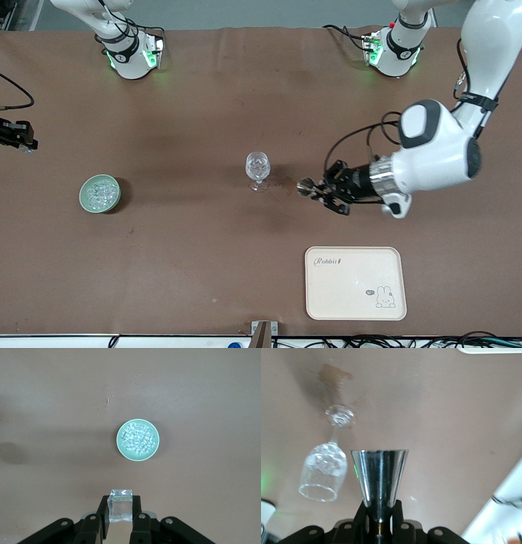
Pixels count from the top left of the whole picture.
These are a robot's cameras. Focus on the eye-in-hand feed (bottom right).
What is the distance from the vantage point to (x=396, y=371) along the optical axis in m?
0.366

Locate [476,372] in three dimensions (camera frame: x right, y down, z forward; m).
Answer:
(0.158, -0.136, 0.360)

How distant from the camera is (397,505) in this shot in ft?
0.491

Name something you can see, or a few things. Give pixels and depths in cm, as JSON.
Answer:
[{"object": "steel jigger", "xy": [379, 476], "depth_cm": 12.5}]

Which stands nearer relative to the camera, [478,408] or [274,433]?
[478,408]

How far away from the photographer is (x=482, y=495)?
0.743 meters

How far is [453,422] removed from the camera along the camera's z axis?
0.461 m

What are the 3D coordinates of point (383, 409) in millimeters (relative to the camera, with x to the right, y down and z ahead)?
(-19, -81, 439)

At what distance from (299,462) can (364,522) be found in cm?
55.2

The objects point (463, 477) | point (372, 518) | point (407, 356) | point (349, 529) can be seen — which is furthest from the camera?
point (463, 477)

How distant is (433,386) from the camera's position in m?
0.388

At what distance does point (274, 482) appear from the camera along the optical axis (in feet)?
2.377

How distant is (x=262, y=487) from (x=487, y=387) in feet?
2.726

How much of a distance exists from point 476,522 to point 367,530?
3.286ft

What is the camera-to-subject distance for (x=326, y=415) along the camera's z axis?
0.457 meters

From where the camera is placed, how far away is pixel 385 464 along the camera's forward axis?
0.122 m

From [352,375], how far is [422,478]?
0.415m

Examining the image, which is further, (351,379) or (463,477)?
(463,477)
